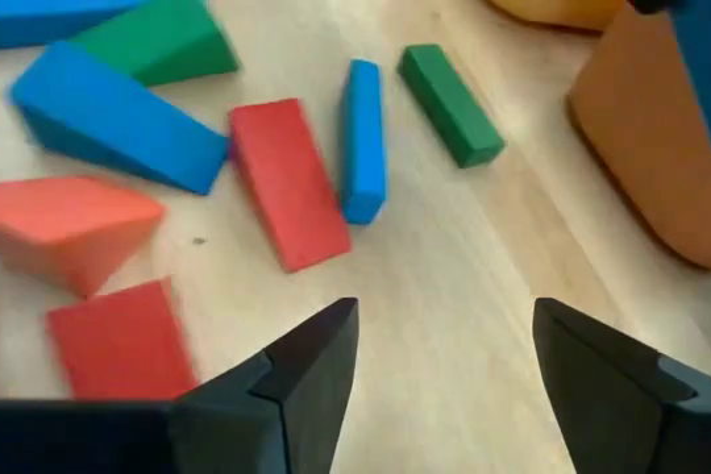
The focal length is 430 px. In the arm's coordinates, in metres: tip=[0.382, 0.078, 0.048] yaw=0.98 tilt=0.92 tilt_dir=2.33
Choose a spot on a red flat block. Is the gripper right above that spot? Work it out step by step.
Red flat block: at (289, 183)
Spot straight below the gripper: (389, 365)
Error right in the picture ≈ -0.046 m
Error up in the picture ≈ 0.061 m
Picture right, in the arm's axes = (cos(yaw), sin(yaw)) = (cos(0.98), sin(0.98)) = (0.557, 0.830)
Picture up, in the arm's axes = (-sin(yaw), cos(yaw)) = (-0.830, 0.557)
Move = error right × picture right + error up × picture up = -0.046 × (0.557, 0.830) + 0.061 × (-0.830, 0.557) = (-0.076, -0.004) m
New position = tip + move = (0.382, 0.078) + (-0.076, -0.004) = (0.306, 0.074) m
Length of the move = √((-0.076)² + (-0.004)²) = 0.076 m
Lined up (within 0.02 m)? 0.076 ≥ 0.02, so no
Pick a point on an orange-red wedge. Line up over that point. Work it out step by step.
Orange-red wedge: at (61, 237)
Spot straight below the gripper: (389, 365)
Error right in the picture ≈ -0.098 m
Error up in the picture ≈ 0.015 m
Picture right, in the arm's axes = (cos(yaw), sin(yaw)) = (cos(0.98), sin(0.98)) = (0.557, 0.830)
Picture up, in the arm's axes = (-sin(yaw), cos(yaw)) = (-0.830, 0.557)
Move = error right × picture right + error up × picture up = -0.098 × (0.557, 0.830) + 0.015 × (-0.830, 0.557) = (-0.067, -0.073) m
New position = tip + move = (0.382, 0.078) + (-0.067, -0.073) = (0.315, 0.005) m
Length of the move = √((-0.067)² + (-0.073)²) = 0.099 m
Lined up before moving (within 0.02 m)? 0.099 ≥ 0.02, so no
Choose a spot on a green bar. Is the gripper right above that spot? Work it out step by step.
Green bar: at (450, 87)
Spot straight below the gripper: (389, 365)
Error right in the picture ≈ 0.028 m
Error up in the picture ≈ 0.145 m
Picture right, in the arm's axes = (cos(yaw), sin(yaw)) = (cos(0.98), sin(0.98)) = (0.557, 0.830)
Picture up, in the arm's axes = (-sin(yaw), cos(yaw)) = (-0.830, 0.557)
Move = error right × picture right + error up × picture up = 0.028 × (0.557, 0.830) + 0.145 × (-0.830, 0.557) = (-0.105, 0.104) m
New position = tip + move = (0.382, 0.078) + (-0.105, 0.104) = (0.277, 0.182) m
Length of the move = √((-0.105)² + 0.104²) = 0.148 m
Lined up (within 0.02 m)? 0.148 ≥ 0.02, so no
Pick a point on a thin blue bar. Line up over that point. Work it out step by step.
Thin blue bar: at (364, 138)
Spot straight below the gripper: (389, 365)
Error right in the picture ≈ -0.019 m
Error up in the picture ≈ 0.085 m
Picture right, in the arm's axes = (cos(yaw), sin(yaw)) = (cos(0.98), sin(0.98)) = (0.557, 0.830)
Picture up, in the arm's axes = (-sin(yaw), cos(yaw)) = (-0.830, 0.557)
Move = error right × picture right + error up × picture up = -0.019 × (0.557, 0.830) + 0.085 × (-0.830, 0.557) = (-0.081, 0.032) m
New position = tip + move = (0.382, 0.078) + (-0.081, 0.032) = (0.301, 0.110) m
Length of the move = √((-0.081)² + 0.032²) = 0.087 m
Lined up before moving (within 0.02 m)? 0.087 ≥ 0.02, so no
